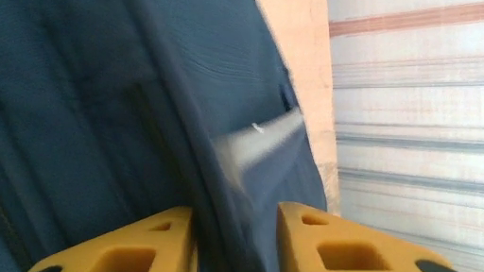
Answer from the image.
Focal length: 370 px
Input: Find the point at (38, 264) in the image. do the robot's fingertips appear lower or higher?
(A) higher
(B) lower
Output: (A)
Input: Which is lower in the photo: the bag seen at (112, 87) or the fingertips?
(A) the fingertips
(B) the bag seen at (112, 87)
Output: (A)
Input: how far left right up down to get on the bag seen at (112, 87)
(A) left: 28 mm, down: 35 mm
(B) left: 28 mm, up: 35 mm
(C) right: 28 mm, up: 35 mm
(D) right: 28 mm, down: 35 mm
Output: (B)
